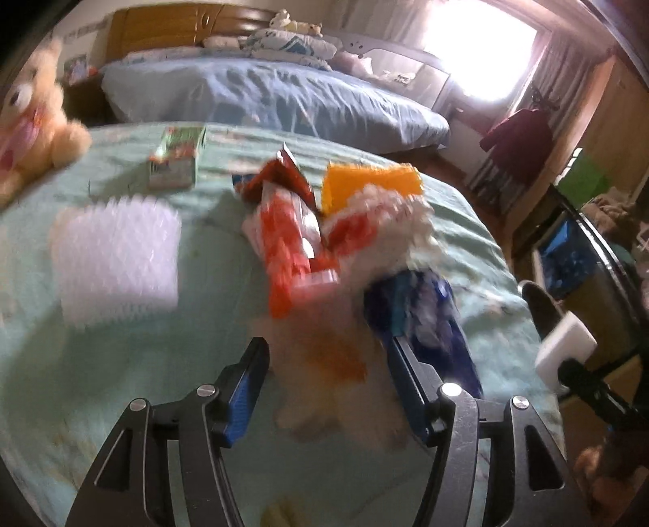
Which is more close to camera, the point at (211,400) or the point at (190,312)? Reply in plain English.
The point at (211,400) is in front.
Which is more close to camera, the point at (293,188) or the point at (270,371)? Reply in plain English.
The point at (270,371) is in front.
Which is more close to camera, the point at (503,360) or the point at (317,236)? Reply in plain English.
The point at (317,236) is in front.
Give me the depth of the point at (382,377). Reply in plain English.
I'd say 15.3 centimeters.
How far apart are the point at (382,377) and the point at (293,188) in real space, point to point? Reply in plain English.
roughly 15.3 centimeters
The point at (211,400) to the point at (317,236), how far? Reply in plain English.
Close to 11.8 centimeters.
